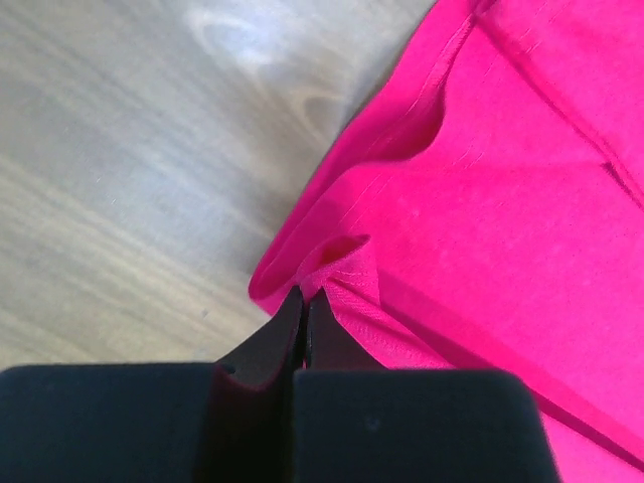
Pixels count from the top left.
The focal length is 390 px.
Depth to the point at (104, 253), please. 17.1 centimetres.
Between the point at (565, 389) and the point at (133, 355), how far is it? 23.4 centimetres.
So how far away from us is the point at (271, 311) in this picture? 18.7 centimetres.
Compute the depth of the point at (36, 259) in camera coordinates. 17.0 centimetres.
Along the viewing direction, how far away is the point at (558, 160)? 16.5 centimetres.
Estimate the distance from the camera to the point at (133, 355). 19.2 centimetres.
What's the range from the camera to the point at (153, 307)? 18.3 centimetres.
